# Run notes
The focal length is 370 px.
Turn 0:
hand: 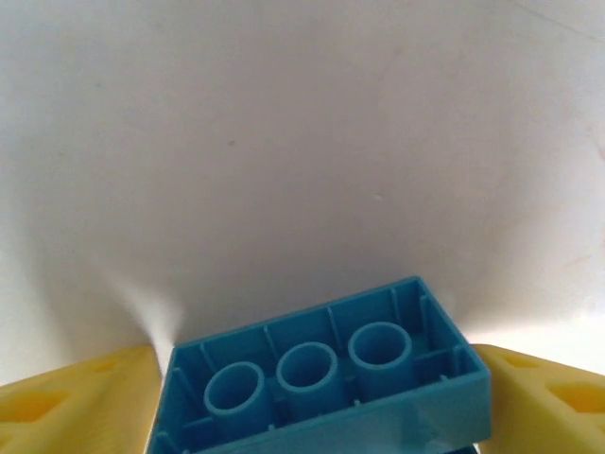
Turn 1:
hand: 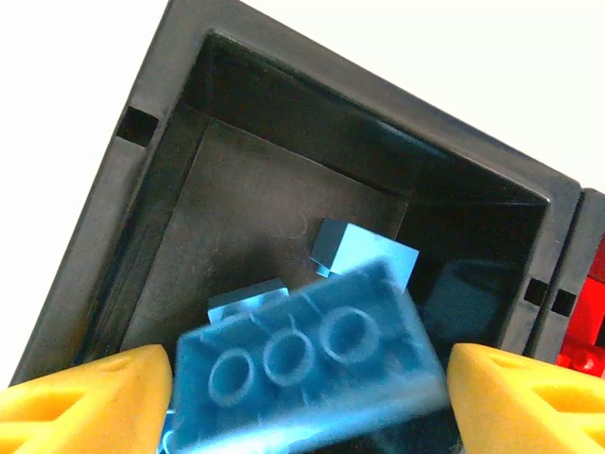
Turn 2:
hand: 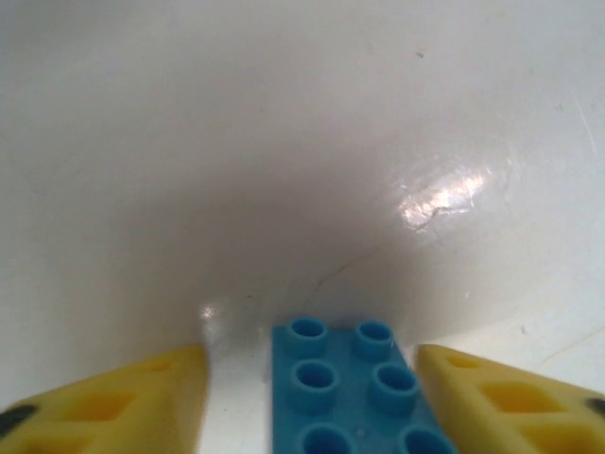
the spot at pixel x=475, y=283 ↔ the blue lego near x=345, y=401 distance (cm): 5.0
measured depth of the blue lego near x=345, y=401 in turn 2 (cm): 7.0
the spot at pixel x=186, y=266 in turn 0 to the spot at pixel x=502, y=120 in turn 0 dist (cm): 7.4
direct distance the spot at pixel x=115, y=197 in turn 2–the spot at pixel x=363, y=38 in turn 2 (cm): 6.1
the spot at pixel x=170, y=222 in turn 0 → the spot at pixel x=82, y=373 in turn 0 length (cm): 3.6
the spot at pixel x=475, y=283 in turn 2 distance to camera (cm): 9.8
